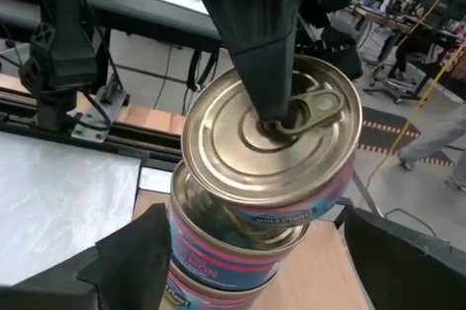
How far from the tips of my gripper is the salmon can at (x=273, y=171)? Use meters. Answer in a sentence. The fingertips are 0.03 m from the salmon can at (x=273, y=171).
